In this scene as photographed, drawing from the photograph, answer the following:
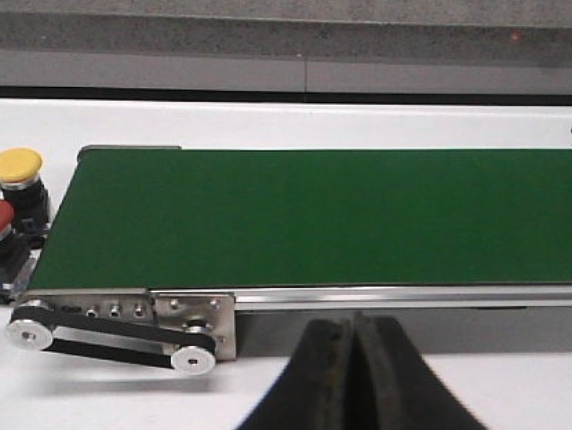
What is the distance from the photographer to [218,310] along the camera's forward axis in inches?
17.35

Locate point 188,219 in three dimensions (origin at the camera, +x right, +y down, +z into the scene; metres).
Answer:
(-0.068, 0.003, 0.485)

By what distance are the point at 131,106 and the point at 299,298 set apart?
37.0 centimetres

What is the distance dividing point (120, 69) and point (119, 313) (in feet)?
1.167

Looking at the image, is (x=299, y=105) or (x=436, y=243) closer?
(x=436, y=243)

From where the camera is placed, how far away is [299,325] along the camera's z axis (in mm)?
498

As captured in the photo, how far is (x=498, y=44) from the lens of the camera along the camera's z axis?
66.5 centimetres

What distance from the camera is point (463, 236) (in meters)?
0.465

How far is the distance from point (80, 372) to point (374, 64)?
0.410m

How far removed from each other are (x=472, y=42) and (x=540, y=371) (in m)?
0.349

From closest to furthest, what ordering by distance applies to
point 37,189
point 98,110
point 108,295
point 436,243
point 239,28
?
point 108,295, point 436,243, point 37,189, point 239,28, point 98,110

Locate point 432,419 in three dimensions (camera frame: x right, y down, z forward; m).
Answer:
(0.018, 0.025, 0.083)

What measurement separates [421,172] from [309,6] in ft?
0.829

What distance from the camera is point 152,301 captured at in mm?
436

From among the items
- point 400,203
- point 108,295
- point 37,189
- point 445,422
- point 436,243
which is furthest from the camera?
point 37,189

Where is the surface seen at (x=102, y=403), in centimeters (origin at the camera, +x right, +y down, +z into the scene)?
(-11.8, 12.2, 45.5)

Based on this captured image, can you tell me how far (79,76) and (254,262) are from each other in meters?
0.376

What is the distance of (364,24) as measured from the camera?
658mm

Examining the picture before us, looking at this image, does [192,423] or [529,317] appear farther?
[529,317]

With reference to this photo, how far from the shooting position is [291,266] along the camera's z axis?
1.470ft

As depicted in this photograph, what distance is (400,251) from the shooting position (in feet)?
1.499

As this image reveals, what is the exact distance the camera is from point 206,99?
730 millimetres

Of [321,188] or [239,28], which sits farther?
[239,28]
